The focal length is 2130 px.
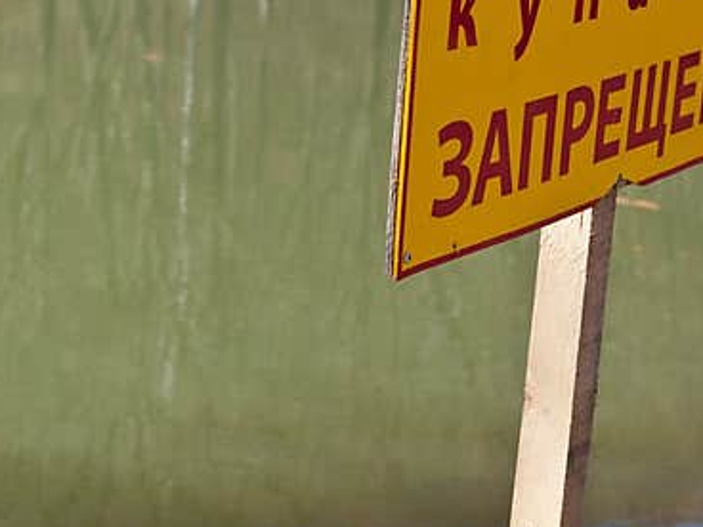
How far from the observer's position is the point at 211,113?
12.9 m

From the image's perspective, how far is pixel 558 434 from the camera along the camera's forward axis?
11.4 ft

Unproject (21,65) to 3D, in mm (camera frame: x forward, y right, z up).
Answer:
(13600, -2114, 1270)

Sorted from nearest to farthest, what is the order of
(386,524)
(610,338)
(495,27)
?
(495,27) → (386,524) → (610,338)

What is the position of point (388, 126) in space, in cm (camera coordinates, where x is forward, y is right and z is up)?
(1319, 23, 84)

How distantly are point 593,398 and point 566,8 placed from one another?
0.70 metres

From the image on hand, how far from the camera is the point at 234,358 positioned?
8.65 meters

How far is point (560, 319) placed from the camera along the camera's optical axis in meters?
3.48

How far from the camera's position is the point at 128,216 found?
1048 centimetres

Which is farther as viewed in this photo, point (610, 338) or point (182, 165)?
point (182, 165)

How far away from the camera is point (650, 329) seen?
30.9 feet

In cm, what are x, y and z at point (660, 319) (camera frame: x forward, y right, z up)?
(956, 137, -25)

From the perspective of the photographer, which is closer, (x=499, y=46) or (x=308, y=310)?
(x=499, y=46)

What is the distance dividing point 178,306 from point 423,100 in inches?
250

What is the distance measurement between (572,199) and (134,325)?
5741 millimetres

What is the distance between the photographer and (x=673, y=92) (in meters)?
3.55

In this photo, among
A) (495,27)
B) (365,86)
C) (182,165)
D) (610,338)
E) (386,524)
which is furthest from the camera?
(365,86)

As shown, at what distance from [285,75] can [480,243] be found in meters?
11.0

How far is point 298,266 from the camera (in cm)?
993

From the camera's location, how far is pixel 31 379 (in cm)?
816

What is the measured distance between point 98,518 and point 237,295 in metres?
2.58

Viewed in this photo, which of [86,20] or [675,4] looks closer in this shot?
[675,4]

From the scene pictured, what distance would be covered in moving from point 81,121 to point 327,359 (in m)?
4.14
